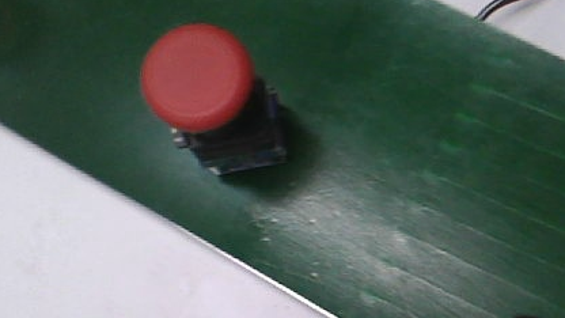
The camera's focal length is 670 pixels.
<question>Judging by the image, how wide do you think the red button at pixel [198, 72] is?
Options: 1.7 cm | 3.7 cm</question>
<answer>3.7 cm</answer>
<question>Range to the red button at pixel [198, 72]?
Options: 14.1 cm | 22.2 cm | 35.0 cm</question>
<answer>22.2 cm</answer>
